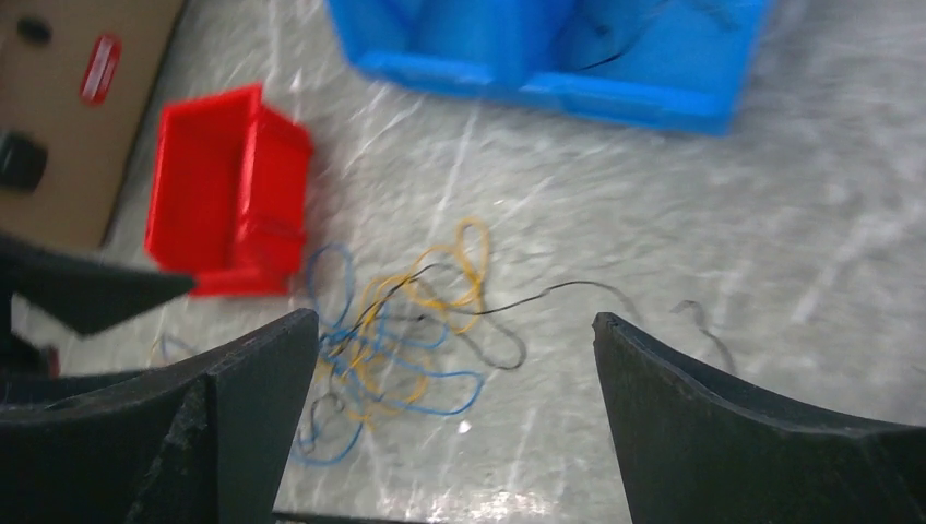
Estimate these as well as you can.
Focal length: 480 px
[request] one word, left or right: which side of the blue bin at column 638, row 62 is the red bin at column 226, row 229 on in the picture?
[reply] Left
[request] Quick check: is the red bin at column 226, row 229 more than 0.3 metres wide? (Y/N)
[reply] N
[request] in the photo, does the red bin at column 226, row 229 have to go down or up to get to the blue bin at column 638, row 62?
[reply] Up
